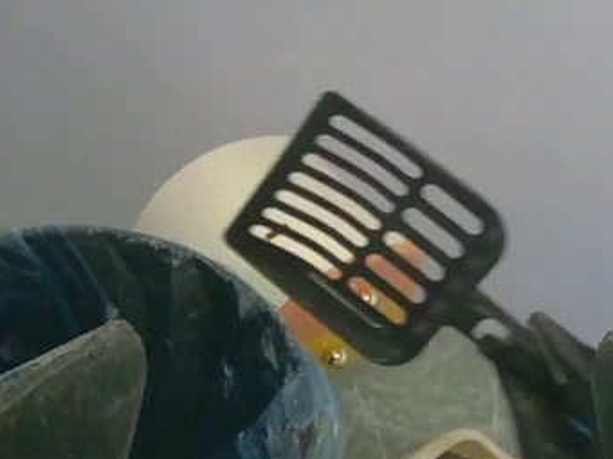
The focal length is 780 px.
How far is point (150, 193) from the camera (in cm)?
85.0
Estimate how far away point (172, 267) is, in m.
0.530
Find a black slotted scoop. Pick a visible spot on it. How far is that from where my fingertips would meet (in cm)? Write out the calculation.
Where the fingertips would meet: pixel (366, 337), depth: about 14.9 cm
Black slotted scoop: pixel (365, 231), depth: about 39.2 cm
Forward = object depth - fingertip depth = 39.2 - 14.9 = 24.3 cm
Right of the fingertips: about -1.0 cm
Down from the fingertips: about -2.5 cm
Total distance = sqrt(forward^2 + right^2 + down^2) = sqrt(24.3^2 + (-1.0)^2 + (-2.5)^2) = 24.4 cm
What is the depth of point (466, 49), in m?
0.790
